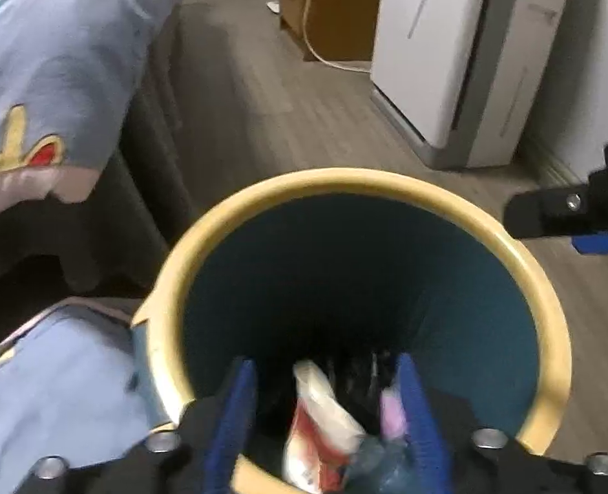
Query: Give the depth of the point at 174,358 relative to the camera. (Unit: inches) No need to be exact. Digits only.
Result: 8
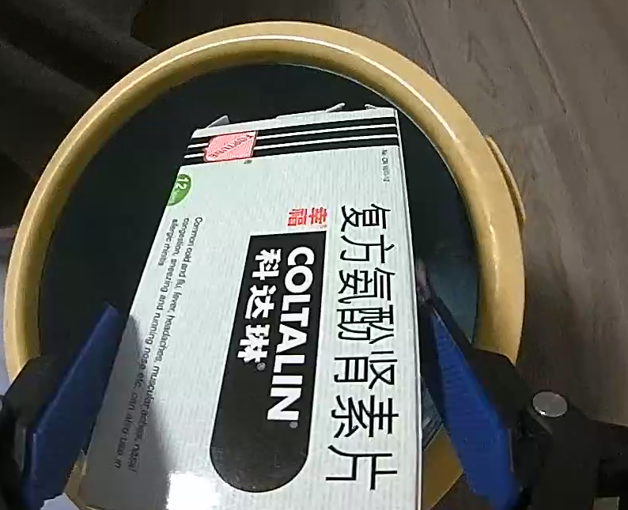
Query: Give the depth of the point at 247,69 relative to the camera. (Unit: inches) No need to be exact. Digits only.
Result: 9
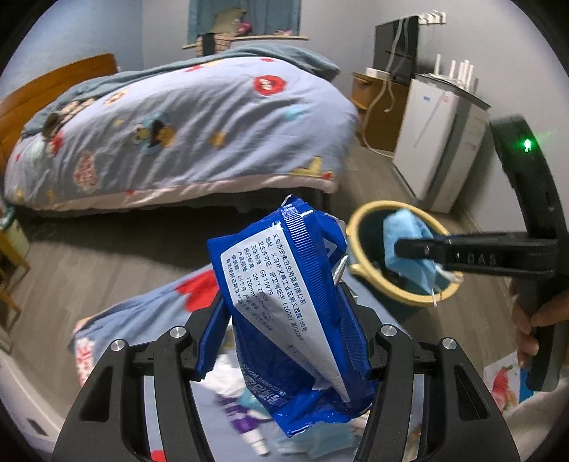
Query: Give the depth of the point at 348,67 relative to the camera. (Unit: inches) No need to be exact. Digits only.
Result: 81
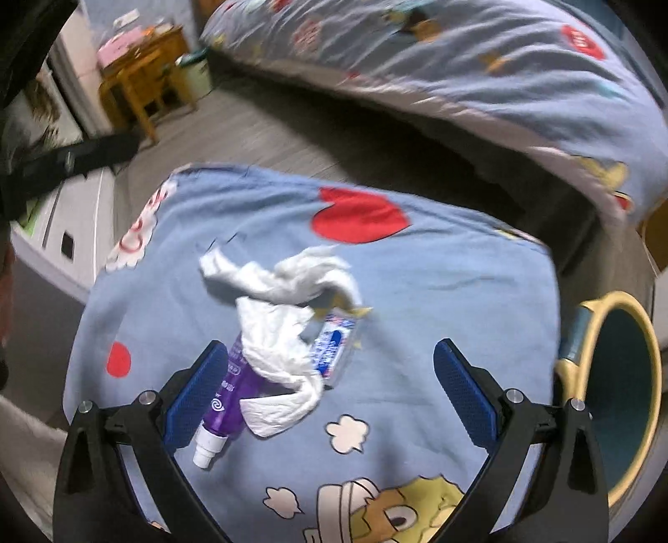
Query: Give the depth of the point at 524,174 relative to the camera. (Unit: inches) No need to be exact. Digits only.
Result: 12
